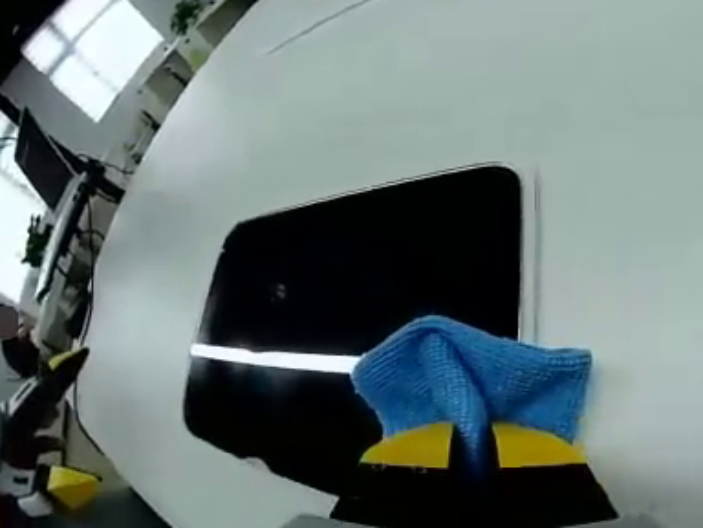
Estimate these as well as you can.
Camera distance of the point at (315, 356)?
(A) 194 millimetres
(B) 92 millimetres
(A)
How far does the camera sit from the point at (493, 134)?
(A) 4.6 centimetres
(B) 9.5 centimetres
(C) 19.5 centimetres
(C)
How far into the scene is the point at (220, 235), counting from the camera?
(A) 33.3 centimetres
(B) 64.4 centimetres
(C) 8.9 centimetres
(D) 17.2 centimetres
(A)
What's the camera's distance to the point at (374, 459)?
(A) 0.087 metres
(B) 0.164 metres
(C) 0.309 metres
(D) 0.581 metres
(A)
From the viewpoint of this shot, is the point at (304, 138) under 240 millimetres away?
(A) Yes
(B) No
(B)
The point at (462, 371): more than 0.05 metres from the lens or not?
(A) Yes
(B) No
(A)
